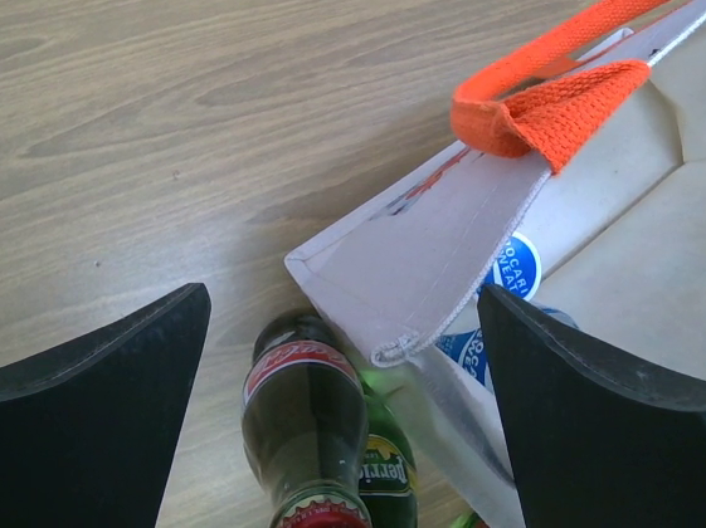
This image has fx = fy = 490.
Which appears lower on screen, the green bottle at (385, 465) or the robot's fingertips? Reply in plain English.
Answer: The green bottle at (385, 465) is lower in the photo.
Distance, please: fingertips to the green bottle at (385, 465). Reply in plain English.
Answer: From the end effector fingertips to the green bottle at (385, 465) it is 140 millimetres.
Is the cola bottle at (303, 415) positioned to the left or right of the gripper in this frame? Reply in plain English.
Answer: To line up with the cola bottle at (303, 415), the gripper must shift left.
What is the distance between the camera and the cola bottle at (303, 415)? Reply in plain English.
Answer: Along the camera's viewing axis, the cola bottle at (303, 415) is 185 millimetres out.
